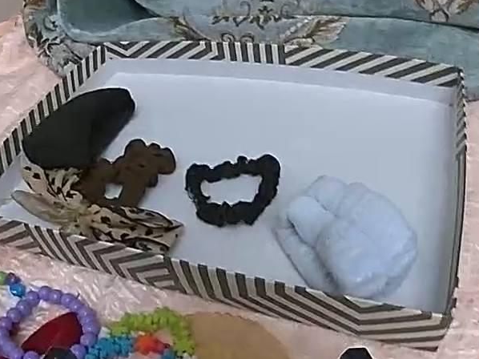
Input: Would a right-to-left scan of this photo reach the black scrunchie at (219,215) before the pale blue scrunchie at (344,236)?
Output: no
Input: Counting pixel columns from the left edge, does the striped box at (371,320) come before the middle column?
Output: no
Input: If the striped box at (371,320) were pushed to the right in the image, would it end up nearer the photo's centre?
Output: no
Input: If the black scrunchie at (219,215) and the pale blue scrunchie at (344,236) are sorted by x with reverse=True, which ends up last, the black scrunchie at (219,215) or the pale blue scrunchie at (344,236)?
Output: the black scrunchie
